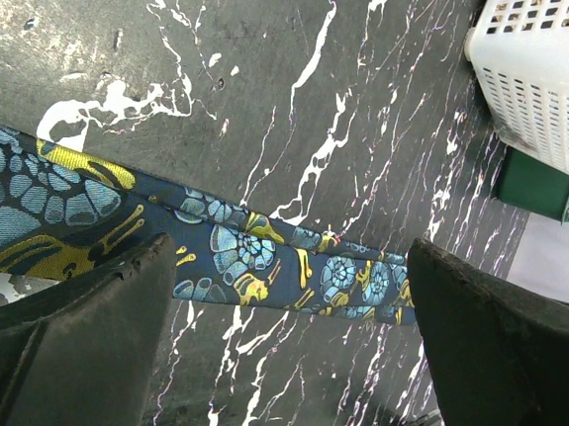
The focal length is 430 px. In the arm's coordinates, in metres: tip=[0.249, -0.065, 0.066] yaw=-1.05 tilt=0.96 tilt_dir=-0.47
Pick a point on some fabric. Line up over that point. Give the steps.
Fabric: at (6, 204)
Where the gripper would land: (198, 203)
Gap right in the image ≈ -0.067 m
Gap up in the image ≈ 0.026 m
Image right, in the arm's axes = (cos(yaw), sin(yaw)) = (cos(-1.05), sin(-1.05)) = (0.498, -0.867)
Image up, in the arm's axes = (-sin(yaw), cos(yaw)) = (0.867, 0.498)
Move = gap right × image right + gap up × image up = -0.067 × (0.498, -0.867) + 0.026 × (0.867, 0.498) = (-0.011, 0.071) m
New position = tip + move = (0.249, -0.065) + (-0.011, 0.071) = (0.238, 0.006) m
Length of the move = √((-0.011)² + 0.071²) = 0.072 m
Lined up already (within 0.02 m)? 0.072 ≥ 0.02, so no
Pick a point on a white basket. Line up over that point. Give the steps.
White basket: at (556, 41)
Where the gripper would land: (198, 203)
Gap right in the image ≈ 0.251 m
Gap up in the image ≈ 0.056 m
Image right, in the arm's axes = (cos(yaw), sin(yaw)) = (cos(-1.05), sin(-1.05)) = (0.498, -0.867)
Image up, in the arm's axes = (-sin(yaw), cos(yaw)) = (0.867, 0.498)
Move = gap right × image right + gap up × image up = 0.251 × (0.498, -0.867) + 0.056 × (0.867, 0.498) = (0.174, -0.190) m
New position = tip + move = (0.249, -0.065) + (0.174, -0.190) = (0.423, -0.255) m
Length of the move = √(0.174² + (-0.190)²) = 0.258 m
Lined up already (within 0.02 m)? 0.258 ≥ 0.02, so no
